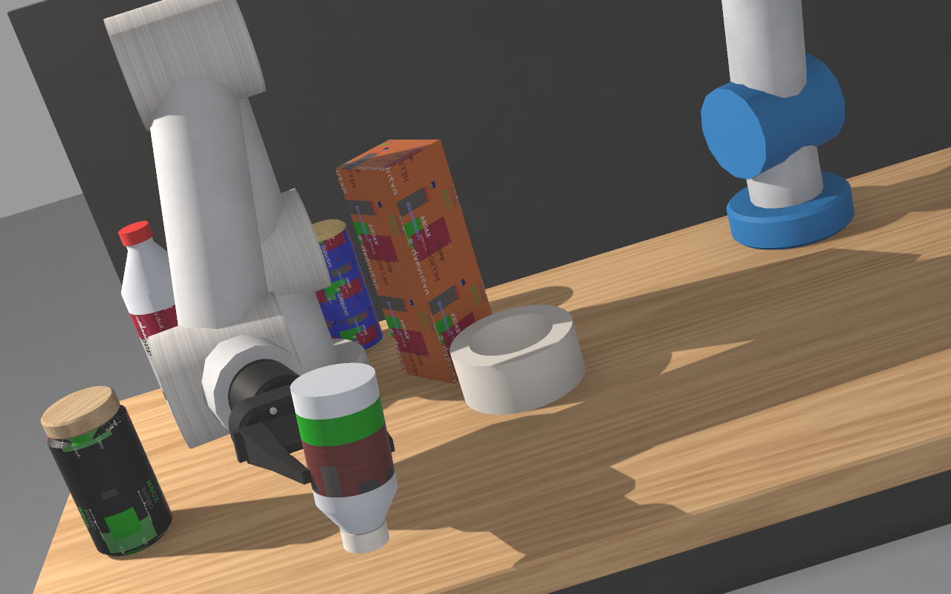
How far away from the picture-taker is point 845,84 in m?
1.602

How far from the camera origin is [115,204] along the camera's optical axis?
1545mm

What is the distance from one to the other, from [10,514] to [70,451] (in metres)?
1.991

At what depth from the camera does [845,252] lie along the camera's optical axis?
116.2 cm

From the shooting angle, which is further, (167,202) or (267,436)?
(167,202)

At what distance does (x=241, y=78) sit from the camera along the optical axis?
1.002m

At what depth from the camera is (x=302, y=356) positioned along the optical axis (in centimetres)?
113.3

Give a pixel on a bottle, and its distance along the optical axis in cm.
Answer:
(347,451), 75.0 cm

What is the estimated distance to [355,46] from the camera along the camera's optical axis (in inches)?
59.45

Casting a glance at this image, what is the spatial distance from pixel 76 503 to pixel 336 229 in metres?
0.365

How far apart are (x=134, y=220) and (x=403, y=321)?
56.2 centimetres

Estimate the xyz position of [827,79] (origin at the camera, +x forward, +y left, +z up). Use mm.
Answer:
(1181, -337, 209)

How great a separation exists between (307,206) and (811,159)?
659mm

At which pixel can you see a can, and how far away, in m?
(346, 289), 1.224 m

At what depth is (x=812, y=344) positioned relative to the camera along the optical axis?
1.019m

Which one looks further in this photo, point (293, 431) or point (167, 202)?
point (167, 202)

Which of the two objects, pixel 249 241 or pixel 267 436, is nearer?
pixel 267 436

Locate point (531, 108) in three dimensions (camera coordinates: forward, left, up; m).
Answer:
(1.564, -0.071, 0.239)

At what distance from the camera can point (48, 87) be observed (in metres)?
1.485
